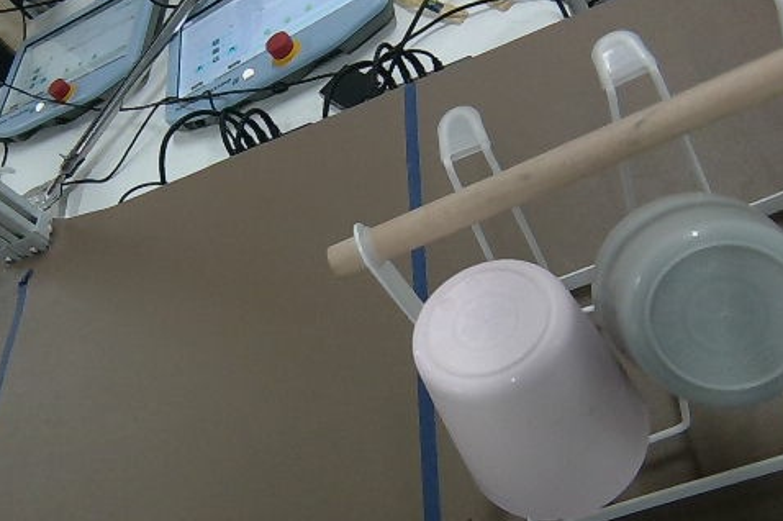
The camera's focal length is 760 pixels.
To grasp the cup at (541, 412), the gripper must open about 63 mm.
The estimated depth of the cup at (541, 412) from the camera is 246 mm.
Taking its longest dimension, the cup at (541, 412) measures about 102 mm.
